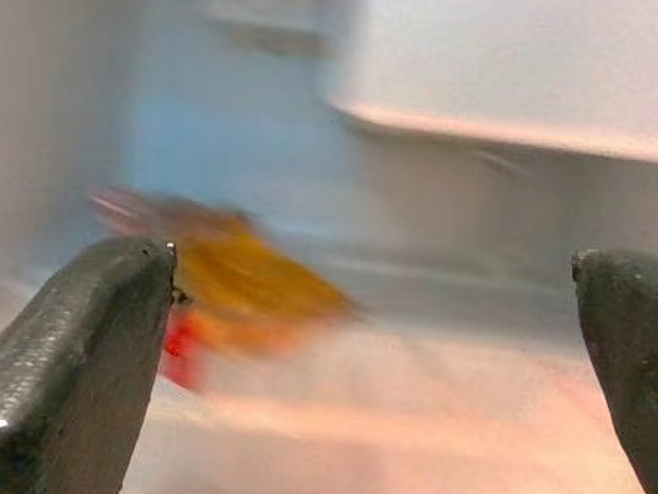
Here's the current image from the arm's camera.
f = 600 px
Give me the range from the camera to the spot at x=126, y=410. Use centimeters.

8.2

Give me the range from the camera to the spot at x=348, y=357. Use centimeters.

29.0

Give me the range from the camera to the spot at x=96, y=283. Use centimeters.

7.5

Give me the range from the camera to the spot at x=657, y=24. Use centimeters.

18.0

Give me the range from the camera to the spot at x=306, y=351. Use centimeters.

28.7

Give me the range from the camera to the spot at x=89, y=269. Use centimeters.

7.7

